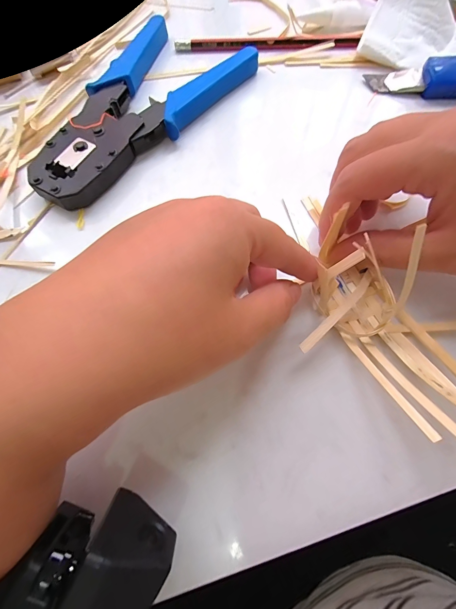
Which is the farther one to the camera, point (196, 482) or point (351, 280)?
point (351, 280)

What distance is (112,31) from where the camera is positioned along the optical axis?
10.83 inches

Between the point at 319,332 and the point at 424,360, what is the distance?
5.6 centimetres

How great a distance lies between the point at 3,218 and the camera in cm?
20.1

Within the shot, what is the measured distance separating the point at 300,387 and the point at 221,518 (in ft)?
0.24

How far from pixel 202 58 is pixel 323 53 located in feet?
0.34

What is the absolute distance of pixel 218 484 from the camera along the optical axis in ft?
0.48

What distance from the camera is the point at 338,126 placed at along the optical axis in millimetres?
233

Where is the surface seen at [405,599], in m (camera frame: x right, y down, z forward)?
(0.156, 0.258, 0.258)

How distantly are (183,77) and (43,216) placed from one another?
167mm

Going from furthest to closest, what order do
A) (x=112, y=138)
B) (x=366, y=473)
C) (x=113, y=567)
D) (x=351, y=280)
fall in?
1. (x=112, y=138)
2. (x=351, y=280)
3. (x=366, y=473)
4. (x=113, y=567)

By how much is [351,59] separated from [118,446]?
0.34 meters

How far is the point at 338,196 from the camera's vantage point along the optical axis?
0.488 ft

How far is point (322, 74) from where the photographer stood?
247 millimetres

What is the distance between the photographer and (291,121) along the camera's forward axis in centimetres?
23.9

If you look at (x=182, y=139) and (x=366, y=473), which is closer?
(x=366, y=473)

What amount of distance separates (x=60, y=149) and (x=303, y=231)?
176 mm

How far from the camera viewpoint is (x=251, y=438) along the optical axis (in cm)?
15.1

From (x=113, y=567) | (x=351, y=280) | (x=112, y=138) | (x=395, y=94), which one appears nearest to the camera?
(x=113, y=567)

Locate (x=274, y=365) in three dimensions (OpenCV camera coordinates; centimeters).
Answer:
(2.6, 3.4, 16.3)

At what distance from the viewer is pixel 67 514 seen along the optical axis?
11.9cm

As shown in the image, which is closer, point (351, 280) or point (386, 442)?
point (386, 442)

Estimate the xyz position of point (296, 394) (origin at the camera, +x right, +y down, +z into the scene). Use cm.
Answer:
(3.7, 4.8, 15.8)
